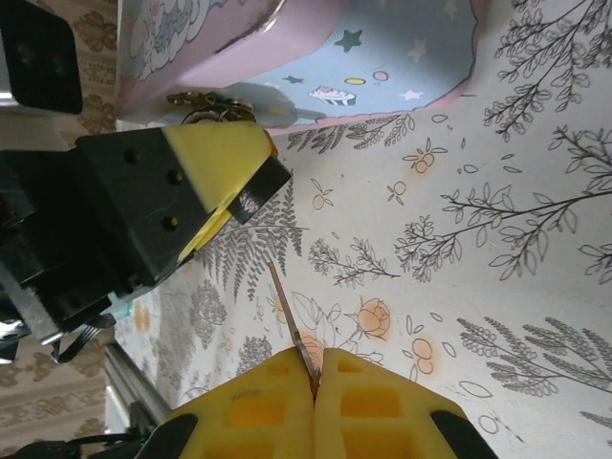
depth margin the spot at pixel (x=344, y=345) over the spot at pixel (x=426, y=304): 0.036 m.
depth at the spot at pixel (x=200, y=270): 0.317 m.
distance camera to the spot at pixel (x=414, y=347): 0.147 m.
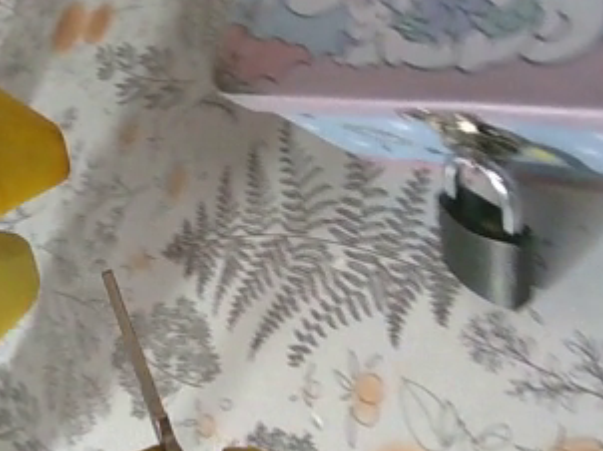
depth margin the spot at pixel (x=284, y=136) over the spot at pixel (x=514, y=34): 0.152 m.
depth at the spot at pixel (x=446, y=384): 0.256 m.
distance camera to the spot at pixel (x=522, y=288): 0.236 m.
